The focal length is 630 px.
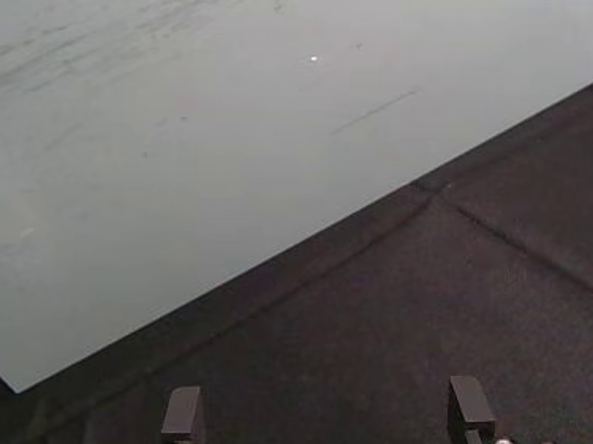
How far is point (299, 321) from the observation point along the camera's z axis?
18.58 inches

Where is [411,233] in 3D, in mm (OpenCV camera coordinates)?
(94, 8, 511)

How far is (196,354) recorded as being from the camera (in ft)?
1.613

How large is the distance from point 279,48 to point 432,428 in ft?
1.398

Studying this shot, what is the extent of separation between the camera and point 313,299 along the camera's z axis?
1.605ft

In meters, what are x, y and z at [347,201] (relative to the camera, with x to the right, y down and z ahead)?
(0.057, -0.024, 0.709)

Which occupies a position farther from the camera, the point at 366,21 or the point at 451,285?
the point at 366,21

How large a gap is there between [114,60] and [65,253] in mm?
211

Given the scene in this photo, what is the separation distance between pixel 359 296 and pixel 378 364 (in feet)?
0.257

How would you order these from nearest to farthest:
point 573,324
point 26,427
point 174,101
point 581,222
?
point 573,324 → point 581,222 → point 26,427 → point 174,101

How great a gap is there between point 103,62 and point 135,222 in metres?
0.170

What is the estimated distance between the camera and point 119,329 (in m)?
0.705

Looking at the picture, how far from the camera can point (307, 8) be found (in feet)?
2.064

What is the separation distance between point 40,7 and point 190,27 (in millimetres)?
143

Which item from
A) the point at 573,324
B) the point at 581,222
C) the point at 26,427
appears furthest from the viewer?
the point at 26,427

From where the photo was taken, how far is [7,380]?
2.284 ft

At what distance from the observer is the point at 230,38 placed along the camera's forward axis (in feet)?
2.043

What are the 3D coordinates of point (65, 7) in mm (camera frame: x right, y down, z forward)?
(-222, -207, 588)

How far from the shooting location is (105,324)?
2.296 feet

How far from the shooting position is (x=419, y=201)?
54.5 cm

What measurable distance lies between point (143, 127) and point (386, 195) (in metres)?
0.261

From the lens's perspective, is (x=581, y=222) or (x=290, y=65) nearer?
(x=581, y=222)

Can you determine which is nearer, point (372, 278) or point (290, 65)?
point (372, 278)
